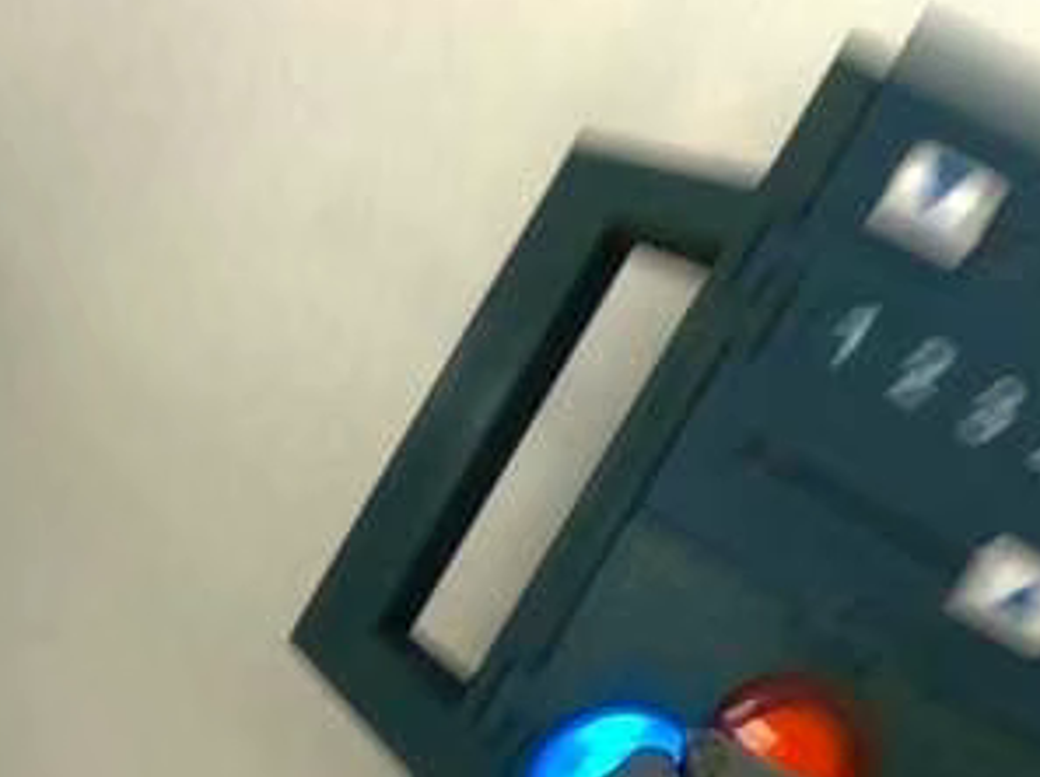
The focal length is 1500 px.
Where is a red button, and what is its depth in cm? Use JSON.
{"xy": [782, 715], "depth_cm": 27.5}
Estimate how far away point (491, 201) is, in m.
0.384
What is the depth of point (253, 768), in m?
0.388
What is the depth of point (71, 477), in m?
0.400
